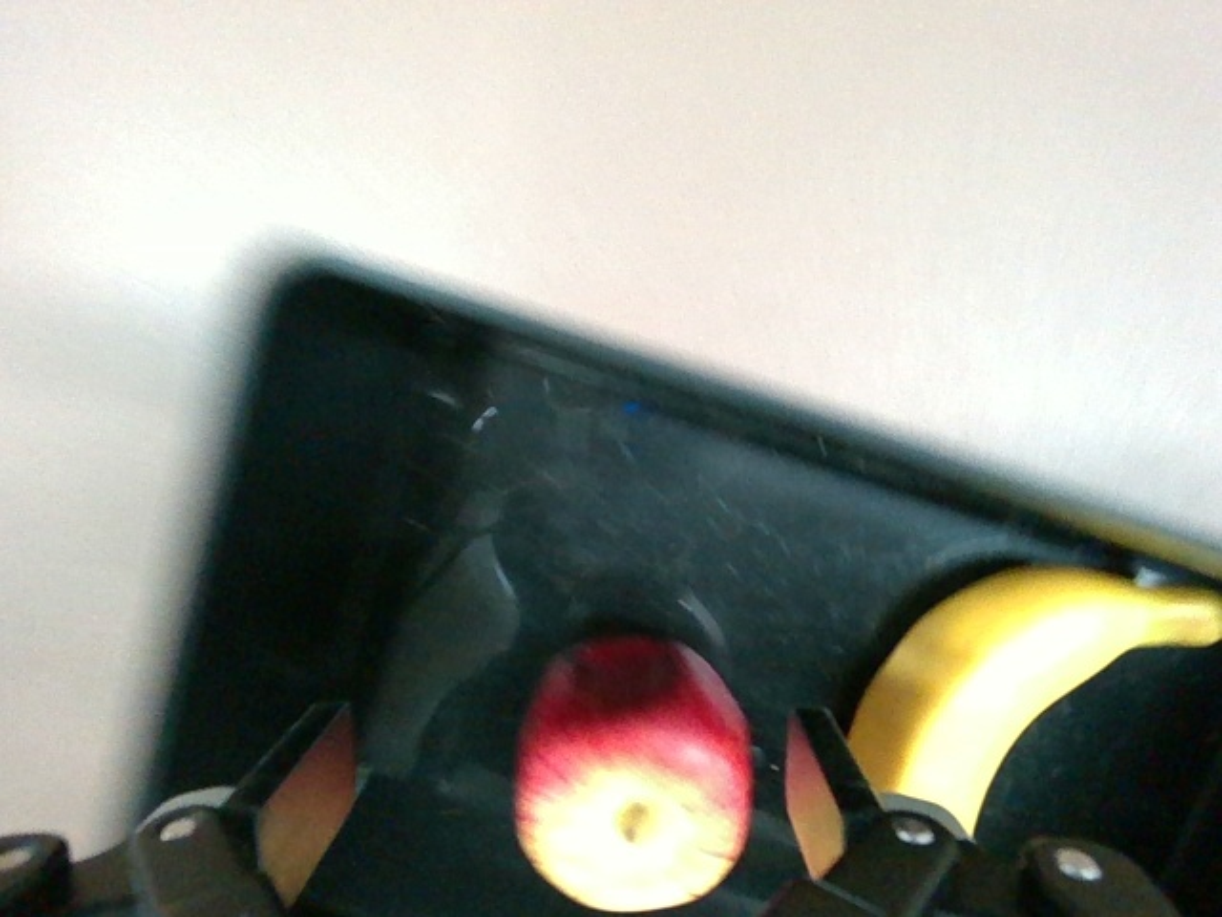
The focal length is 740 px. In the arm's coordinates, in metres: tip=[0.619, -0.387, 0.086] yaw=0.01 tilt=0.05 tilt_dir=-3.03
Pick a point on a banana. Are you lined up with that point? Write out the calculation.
Banana: at (1024, 635)
Where the gripper would land: (587, 677)
Gap right in the picture: about 0.128 m
Gap up in the picture: about 0.005 m
Picture right, in the arm's axes = (cos(yaw), sin(yaw)) = (cos(0.01), sin(0.01)) = (1.000, 0.010)
Picture up, in the arm's axes = (-sin(yaw), cos(yaw)) = (-0.010, 1.000)
Move = gap right * picture right + gap up * picture up = 0.128 * (1.000, 0.010) + 0.005 * (-0.010, 1.000) = (0.128, 0.006) m
Goal = tip + move = (0.619, -0.387) + (0.128, 0.006) = (0.747, -0.381) m
Length of the move = sqrt(0.128^2 + 0.006^2) = 0.128 m
Lined up (within 0.02 m)? 0.128 >= 0.02, so no
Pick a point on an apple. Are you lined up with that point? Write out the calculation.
Apple: at (634, 744)
Where the gripper would land: (587, 677)
Gap right in the picture: about 0.014 m
Gap up in the picture: about -0.010 m
Picture right, in the arm's axes = (cos(yaw), sin(yaw)) = (cos(0.01), sin(0.01)) = (1.000, 0.010)
Picture up, in the arm's axes = (-sin(yaw), cos(yaw)) = (-0.010, 1.000)
Move = gap right * picture right + gap up * picture up = 0.014 * (1.000, 0.010) + (-0.010) * (-0.010, 1.000) = (0.014, -0.010) m
Goal = tip + move = (0.619, -0.387) + (0.014, -0.010) = (0.633, -0.397) m
Length of the move = sqrt(0.014^2 + (-0.010)^2) = 0.017 m
Lined up (within 0.02 m)? 0.017 < 0.02, so yes
